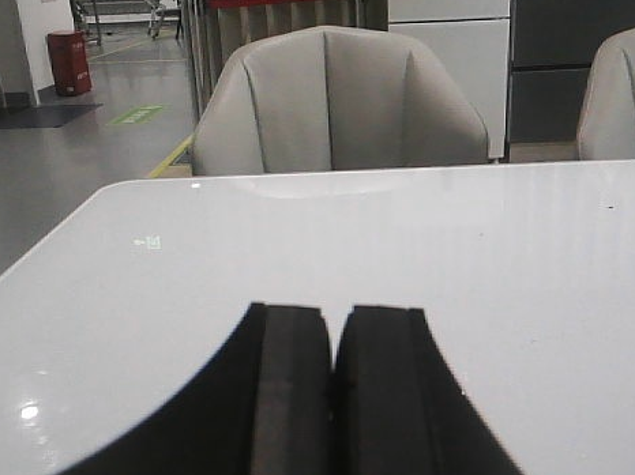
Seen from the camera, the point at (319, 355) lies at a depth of 10.3 centimetres.
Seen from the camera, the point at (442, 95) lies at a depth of 111.6 centimetres.
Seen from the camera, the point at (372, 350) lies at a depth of 10.1 centimetres.
